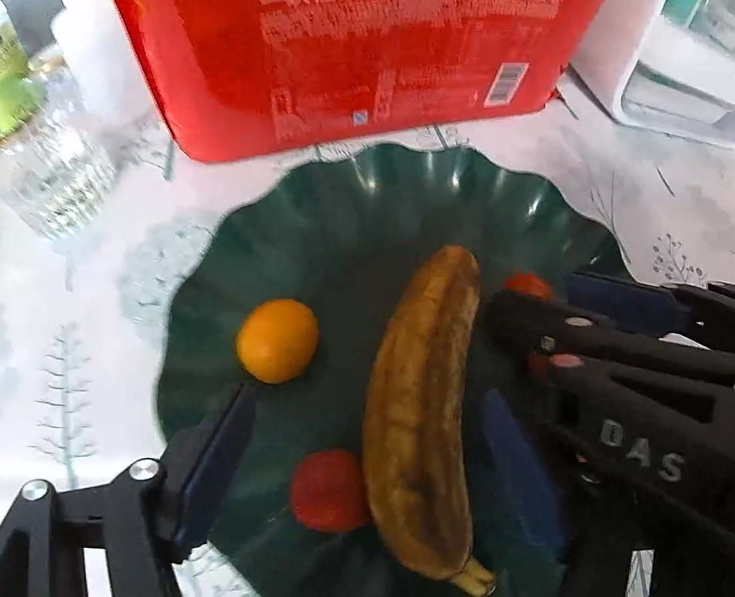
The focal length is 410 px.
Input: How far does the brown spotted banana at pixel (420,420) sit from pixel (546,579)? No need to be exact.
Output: 10 cm
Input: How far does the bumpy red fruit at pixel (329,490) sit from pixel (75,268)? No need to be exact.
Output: 20 cm
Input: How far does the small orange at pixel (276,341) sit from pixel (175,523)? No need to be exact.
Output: 10 cm
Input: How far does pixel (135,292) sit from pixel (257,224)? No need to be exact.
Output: 8 cm
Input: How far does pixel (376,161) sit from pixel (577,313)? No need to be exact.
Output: 14 cm
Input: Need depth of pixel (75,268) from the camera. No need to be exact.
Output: 20 cm
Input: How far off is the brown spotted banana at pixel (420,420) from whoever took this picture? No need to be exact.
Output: 13 cm
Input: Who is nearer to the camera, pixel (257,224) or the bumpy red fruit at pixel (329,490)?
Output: the bumpy red fruit at pixel (329,490)
